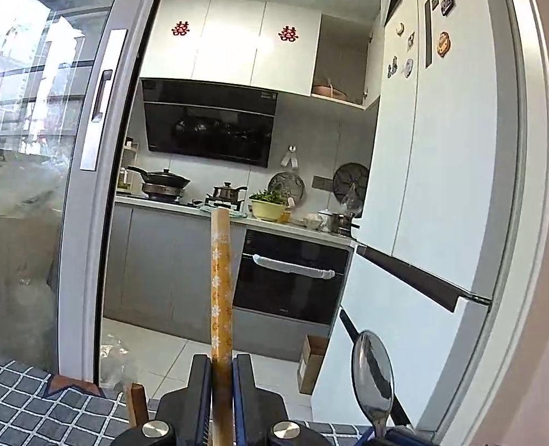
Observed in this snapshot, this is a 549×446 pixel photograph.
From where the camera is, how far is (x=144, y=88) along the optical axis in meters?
2.015

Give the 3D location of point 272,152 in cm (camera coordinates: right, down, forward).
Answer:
(-0.5, -50.1, 234.0)

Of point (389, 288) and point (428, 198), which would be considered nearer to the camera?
point (428, 198)

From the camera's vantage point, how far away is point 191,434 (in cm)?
6.9

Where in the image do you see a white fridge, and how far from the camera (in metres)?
(436, 179), 0.739 metres

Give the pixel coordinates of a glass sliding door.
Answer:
(2,179)

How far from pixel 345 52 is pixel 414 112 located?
1.415 metres

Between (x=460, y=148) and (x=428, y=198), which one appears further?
(x=428, y=198)

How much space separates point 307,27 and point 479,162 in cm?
180.0

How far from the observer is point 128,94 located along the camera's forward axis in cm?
42.1

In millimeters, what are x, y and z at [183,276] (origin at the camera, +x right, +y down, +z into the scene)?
(-525, 307, 1860)

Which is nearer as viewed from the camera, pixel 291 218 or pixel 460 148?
pixel 460 148

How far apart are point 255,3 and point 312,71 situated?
634 millimetres

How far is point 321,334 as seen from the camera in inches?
74.32

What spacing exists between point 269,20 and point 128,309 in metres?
2.070

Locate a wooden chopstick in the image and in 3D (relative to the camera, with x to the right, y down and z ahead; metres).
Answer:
(221, 287), at (-0.021, 0.025, 0.127)

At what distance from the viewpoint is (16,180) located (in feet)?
1.409

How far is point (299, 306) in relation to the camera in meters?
1.887

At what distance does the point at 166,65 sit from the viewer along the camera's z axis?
6.296ft

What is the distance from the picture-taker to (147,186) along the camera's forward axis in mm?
2041
